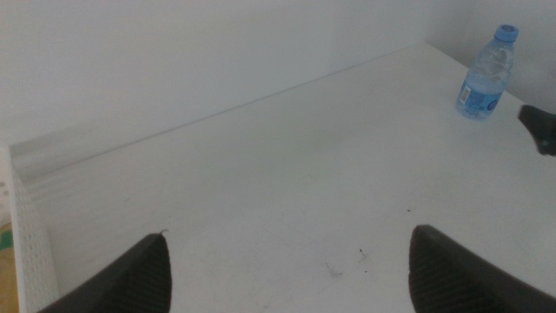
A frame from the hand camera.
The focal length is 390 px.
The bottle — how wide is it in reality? 63 mm
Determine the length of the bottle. 158 mm
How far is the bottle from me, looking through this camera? 635 mm
